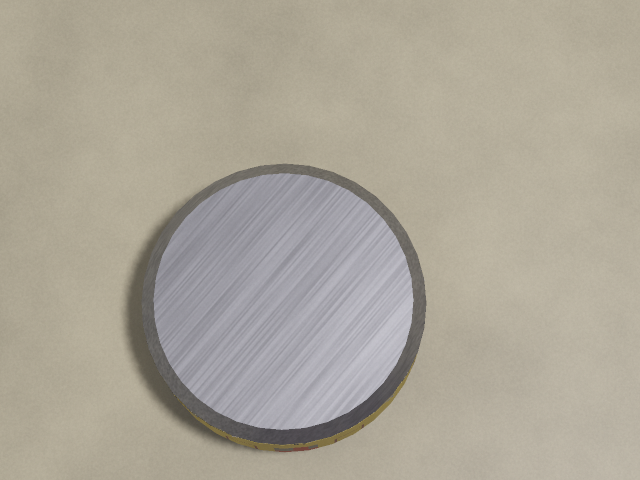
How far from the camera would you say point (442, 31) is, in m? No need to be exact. Around 0.57 metres.
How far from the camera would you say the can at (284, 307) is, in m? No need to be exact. Around 0.52 metres.
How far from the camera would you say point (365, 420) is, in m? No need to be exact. Around 0.52 metres.
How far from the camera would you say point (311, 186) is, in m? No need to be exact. Around 0.53 metres.
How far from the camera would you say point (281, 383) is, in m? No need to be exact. Around 0.52 metres.
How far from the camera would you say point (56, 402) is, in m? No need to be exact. Around 0.55 metres.
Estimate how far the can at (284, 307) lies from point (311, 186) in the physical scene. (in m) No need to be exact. Around 0.04 metres.
